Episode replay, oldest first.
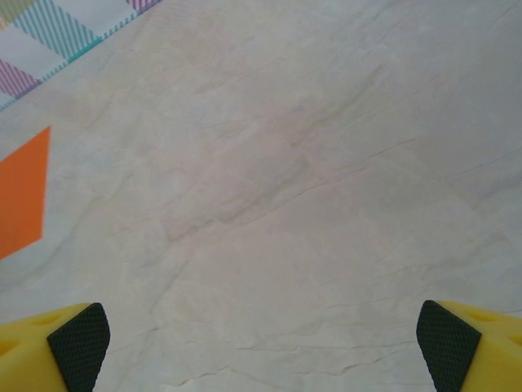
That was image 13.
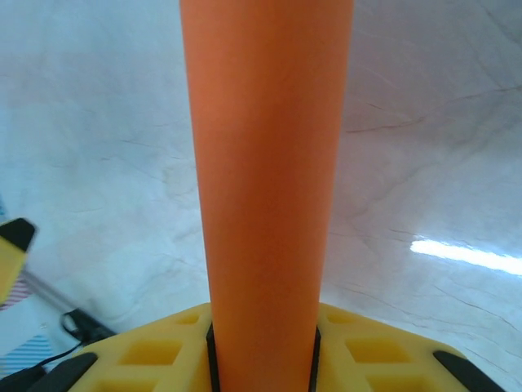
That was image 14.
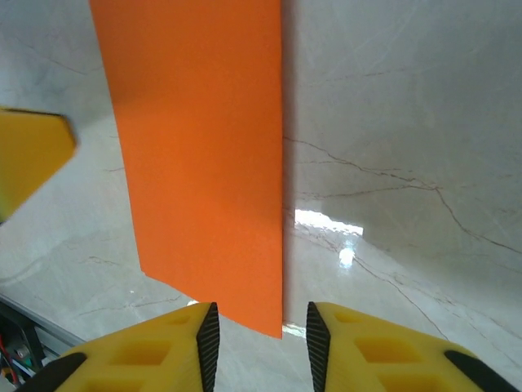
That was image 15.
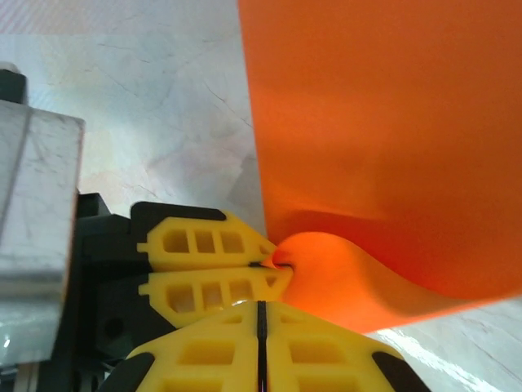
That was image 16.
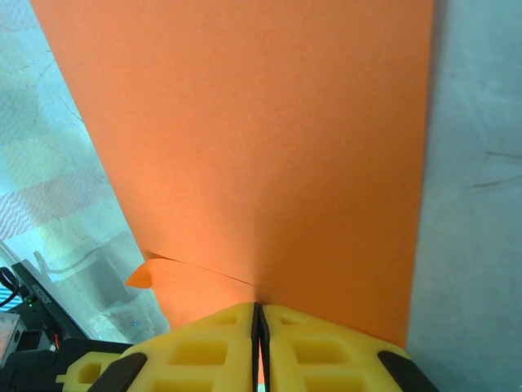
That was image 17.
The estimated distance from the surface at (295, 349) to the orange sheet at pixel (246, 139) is 1.8 inches.
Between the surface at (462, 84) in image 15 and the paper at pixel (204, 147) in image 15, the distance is 3.6 inches.
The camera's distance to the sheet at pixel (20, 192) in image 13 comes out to 19.5 inches.
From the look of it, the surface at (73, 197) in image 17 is 6.5 inches from the camera.
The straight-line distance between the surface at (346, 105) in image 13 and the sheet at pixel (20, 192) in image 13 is 19.8 inches.
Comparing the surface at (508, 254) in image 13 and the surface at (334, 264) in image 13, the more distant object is the surface at (334, 264) in image 13.
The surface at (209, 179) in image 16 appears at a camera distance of 6.8 inches.
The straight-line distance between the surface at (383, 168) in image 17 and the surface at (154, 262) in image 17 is 3.9 inches.
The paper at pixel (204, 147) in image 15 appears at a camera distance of 5.3 inches.
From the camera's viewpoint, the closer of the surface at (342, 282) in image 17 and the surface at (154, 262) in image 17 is the surface at (342, 282) in image 17.
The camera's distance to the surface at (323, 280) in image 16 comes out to 4.9 inches.
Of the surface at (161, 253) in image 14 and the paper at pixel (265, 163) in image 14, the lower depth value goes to the paper at pixel (265, 163) in image 14.
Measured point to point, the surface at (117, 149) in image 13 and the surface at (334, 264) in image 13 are 12.0 inches apart.
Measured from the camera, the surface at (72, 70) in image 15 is 6.4 inches away.
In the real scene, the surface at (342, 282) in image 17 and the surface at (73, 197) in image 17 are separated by 5.9 inches, point to point.
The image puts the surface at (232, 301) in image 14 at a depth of 2.5 inches.
